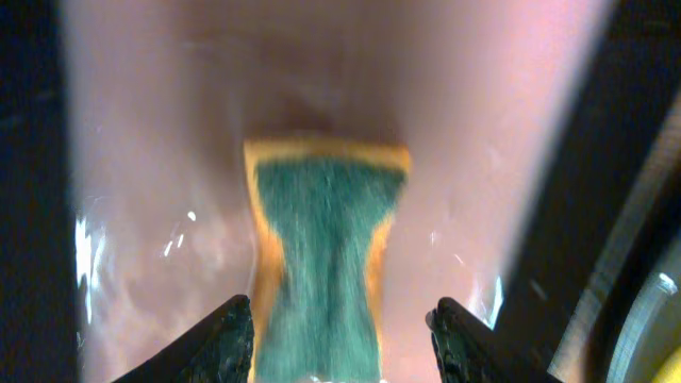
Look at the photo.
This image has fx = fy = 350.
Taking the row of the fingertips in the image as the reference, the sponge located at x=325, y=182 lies above it.
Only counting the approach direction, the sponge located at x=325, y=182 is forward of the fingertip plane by 27 millimetres.
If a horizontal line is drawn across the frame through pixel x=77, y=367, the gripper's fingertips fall above it.
